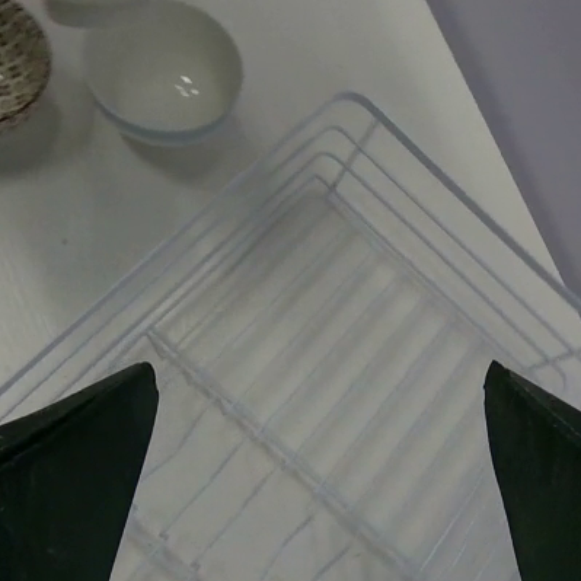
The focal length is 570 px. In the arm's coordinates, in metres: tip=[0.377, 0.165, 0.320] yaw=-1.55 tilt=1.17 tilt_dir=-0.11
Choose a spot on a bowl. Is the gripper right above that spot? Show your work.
Bowl: at (166, 70)
Going straight down, the gripper lands at: (214, 439)
Offset right in the picture ≈ -0.060 m
Offset up in the picture ≈ 0.296 m
Picture right, in the arm's axes = (cos(yaw), sin(yaw)) = (cos(-1.55), sin(-1.55)) = (0.021, -1.000)
Picture up, in the arm's axes = (-sin(yaw), cos(yaw)) = (1.000, 0.021)
Move = offset right × picture right + offset up × picture up = -0.060 × (0.021, -1.000) + 0.296 × (1.000, 0.021) = (0.295, 0.066) m
Goal = tip + move = (0.377, 0.165) + (0.295, 0.066) = (0.672, 0.231) m
Distance to move = √(0.295² + 0.066²) = 0.302 m
Lined up (within 0.02 m)? 0.302 ≥ 0.02, so no
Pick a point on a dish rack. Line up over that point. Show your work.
Dish rack: at (321, 325)
Going straight down, the gripper lands at: (214, 439)
Offset right in the picture ≈ 0.083 m
Offset up in the picture ≈ 0.095 m
Picture right, in the arm's axes = (cos(yaw), sin(yaw)) = (cos(-1.55), sin(-1.55)) = (0.021, -1.000)
Picture up, in the arm's axes = (-sin(yaw), cos(yaw)) = (1.000, 0.021)
Move = offset right × picture right + offset up × picture up = 0.083 × (0.021, -1.000) + 0.095 × (1.000, 0.021) = (0.097, -0.081) m
Goal = tip + move = (0.377, 0.165) + (0.097, -0.081) = (0.474, 0.084) m
Distance to move = √(0.097² + (-0.081)²) = 0.126 m
Lined up to begin with (within 0.02 m)? 0.126 ≥ 0.02, so no
